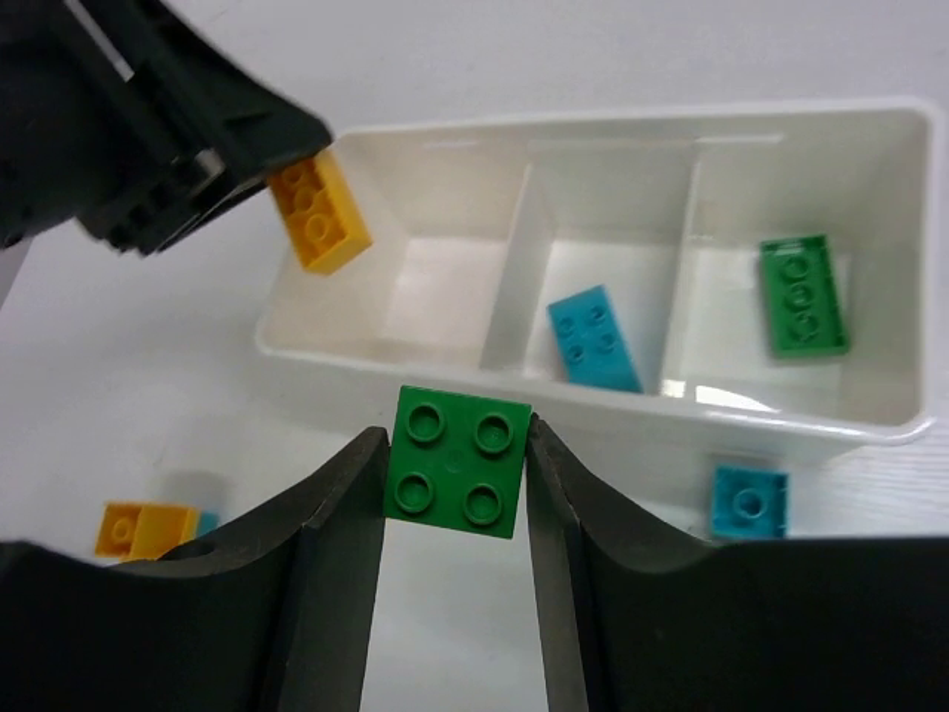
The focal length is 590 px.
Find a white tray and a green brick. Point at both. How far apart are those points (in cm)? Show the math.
White tray: pixel (498, 218), depth ≈ 36.3 cm
Green brick: pixel (455, 459), depth ≈ 13.4 cm
Gap in the image plane ≈ 11.1 cm
Depth gap = 36.3 − 13.4 = 22.9 cm
Total distance = √(gap in the image plane² + depth gap²) = √(11.1² + 22.9²) = 25.4 cm
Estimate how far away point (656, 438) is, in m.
0.298
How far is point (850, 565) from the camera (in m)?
0.033
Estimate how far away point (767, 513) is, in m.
0.261
